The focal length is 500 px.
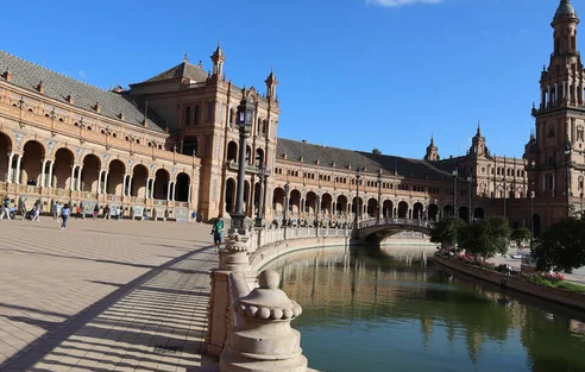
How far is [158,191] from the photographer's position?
57.8m

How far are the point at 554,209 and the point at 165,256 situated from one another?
249 ft

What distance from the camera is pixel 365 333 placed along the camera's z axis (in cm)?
1649

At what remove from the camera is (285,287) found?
2419cm

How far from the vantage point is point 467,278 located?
34.0 m

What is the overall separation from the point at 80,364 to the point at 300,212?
7206 centimetres

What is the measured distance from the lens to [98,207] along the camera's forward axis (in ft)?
138

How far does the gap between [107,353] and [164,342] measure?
104 centimetres

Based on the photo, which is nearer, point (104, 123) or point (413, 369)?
point (413, 369)

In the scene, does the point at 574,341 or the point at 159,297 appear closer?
the point at 159,297

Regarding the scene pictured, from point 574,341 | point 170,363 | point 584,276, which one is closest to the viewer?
point 170,363

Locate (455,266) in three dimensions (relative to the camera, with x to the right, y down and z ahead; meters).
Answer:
(12.38, 6.12, 38.76)

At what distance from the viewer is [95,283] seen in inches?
475

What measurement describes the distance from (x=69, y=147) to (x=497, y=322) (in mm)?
35600

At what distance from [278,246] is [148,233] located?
31.4 feet

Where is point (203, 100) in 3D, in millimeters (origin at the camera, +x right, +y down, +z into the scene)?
(-10731, -10364, 60330)

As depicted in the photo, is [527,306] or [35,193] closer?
[527,306]

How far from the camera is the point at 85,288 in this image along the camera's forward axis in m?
11.3

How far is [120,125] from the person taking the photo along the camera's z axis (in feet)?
178

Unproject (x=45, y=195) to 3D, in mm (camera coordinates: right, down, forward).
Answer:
(-19020, 730, 38238)

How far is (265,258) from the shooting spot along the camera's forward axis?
29.4 m

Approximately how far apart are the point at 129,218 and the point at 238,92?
23718 mm

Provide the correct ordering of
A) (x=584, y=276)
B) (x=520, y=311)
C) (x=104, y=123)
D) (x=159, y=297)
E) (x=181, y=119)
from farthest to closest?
(x=181, y=119)
(x=104, y=123)
(x=584, y=276)
(x=520, y=311)
(x=159, y=297)
